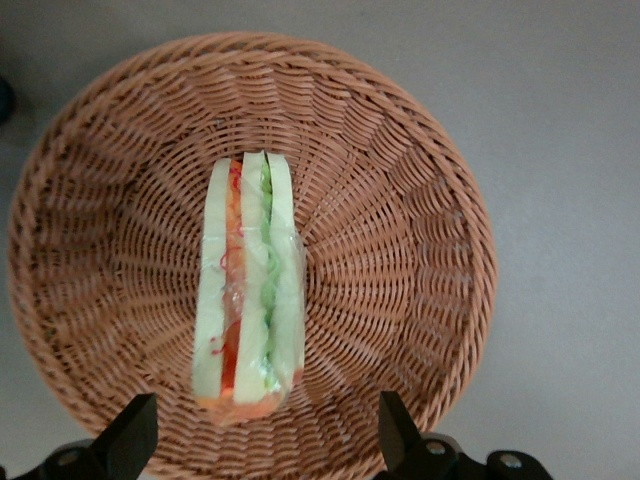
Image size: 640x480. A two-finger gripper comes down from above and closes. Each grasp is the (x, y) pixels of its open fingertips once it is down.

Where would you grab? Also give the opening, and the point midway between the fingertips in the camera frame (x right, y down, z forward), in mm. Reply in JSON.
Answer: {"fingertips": [[187, 282], [322, 284]], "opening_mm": 74, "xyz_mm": [-38, 21, 215]}

